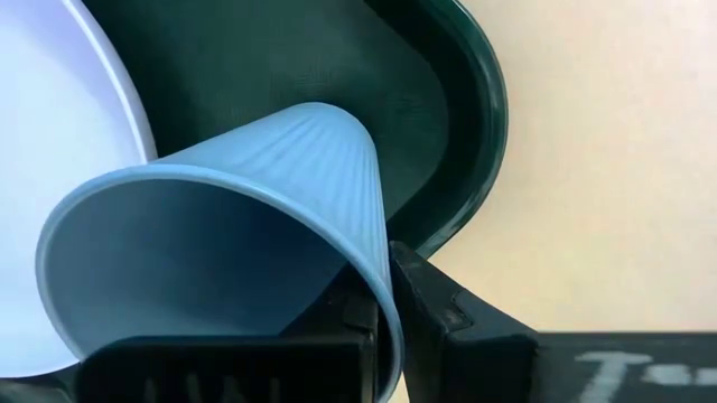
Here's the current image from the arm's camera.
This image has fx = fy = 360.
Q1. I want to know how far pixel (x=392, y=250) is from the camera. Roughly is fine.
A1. 0.10 m.

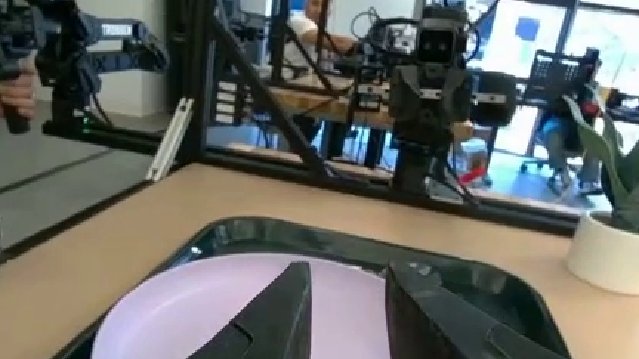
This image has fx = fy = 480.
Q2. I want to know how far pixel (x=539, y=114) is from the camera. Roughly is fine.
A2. 3.84 m.

